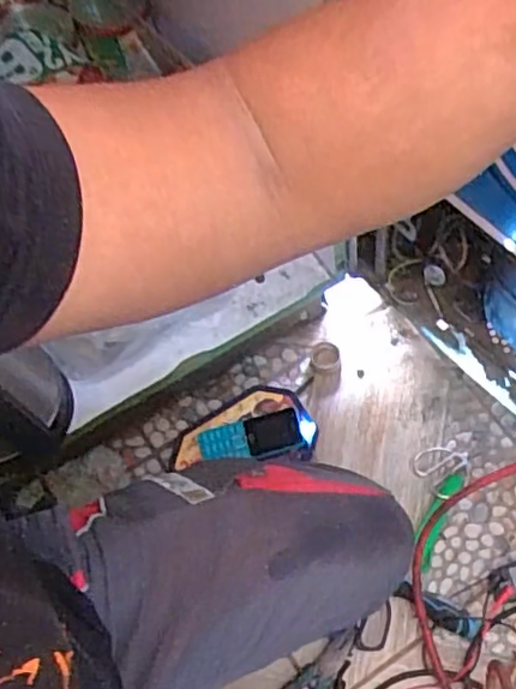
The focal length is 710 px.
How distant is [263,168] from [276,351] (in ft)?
2.228

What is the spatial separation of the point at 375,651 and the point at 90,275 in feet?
2.212

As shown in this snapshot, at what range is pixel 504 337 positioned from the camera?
83.4cm

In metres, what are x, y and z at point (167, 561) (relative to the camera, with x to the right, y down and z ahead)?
(-0.074, 0.180, 0.579)

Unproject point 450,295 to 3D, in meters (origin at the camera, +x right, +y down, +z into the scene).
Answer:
(0.243, -0.058, 0.885)

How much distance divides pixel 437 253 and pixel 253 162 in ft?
1.951

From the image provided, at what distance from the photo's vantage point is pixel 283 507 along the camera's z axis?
63.1 cm

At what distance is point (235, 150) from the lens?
331mm

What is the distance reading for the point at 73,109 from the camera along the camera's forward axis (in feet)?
1.016

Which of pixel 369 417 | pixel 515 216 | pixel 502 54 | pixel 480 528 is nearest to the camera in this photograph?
pixel 502 54

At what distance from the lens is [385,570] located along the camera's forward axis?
0.673 m

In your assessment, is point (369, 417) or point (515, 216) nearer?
point (515, 216)

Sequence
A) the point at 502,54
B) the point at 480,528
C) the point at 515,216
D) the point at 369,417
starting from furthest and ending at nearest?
1. the point at 369,417
2. the point at 480,528
3. the point at 515,216
4. the point at 502,54

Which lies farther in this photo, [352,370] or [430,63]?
[352,370]

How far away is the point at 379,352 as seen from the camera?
0.991m

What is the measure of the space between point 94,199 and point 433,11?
156mm

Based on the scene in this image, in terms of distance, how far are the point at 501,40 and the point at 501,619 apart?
2.273 ft

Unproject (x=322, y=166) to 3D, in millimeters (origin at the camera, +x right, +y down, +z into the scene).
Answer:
(32, -78, 342)

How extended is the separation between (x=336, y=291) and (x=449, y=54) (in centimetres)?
74.4

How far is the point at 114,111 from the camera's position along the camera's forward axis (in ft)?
1.036

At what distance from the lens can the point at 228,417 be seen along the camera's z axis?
894 millimetres

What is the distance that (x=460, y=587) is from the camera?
818 mm

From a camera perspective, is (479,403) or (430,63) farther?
(479,403)
